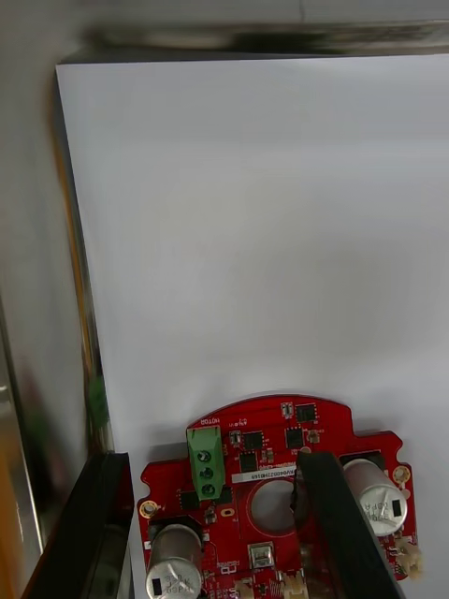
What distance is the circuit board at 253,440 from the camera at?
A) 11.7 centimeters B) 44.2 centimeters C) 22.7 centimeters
A

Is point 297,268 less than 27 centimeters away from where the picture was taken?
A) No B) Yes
B

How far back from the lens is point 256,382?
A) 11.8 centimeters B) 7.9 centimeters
A

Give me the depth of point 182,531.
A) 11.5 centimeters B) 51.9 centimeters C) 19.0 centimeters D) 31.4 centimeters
A

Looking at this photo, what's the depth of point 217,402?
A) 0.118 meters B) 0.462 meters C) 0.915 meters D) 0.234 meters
A

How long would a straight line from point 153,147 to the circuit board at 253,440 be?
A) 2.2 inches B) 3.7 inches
B

